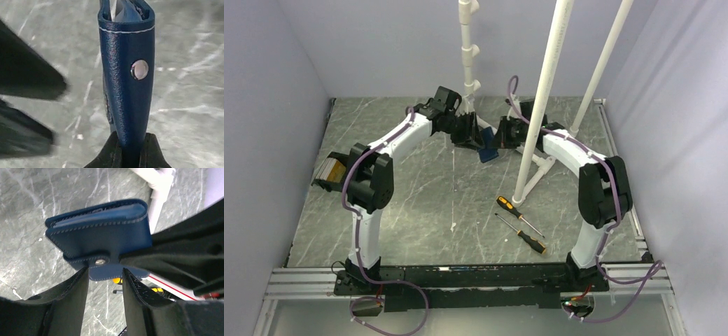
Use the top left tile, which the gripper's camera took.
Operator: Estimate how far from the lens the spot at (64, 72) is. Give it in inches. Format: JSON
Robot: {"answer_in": 13.9}
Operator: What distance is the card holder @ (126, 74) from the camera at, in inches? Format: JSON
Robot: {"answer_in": 4.2}
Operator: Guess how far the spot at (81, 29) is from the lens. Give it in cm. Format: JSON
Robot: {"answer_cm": 33.4}
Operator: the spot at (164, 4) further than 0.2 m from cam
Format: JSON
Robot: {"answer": true}
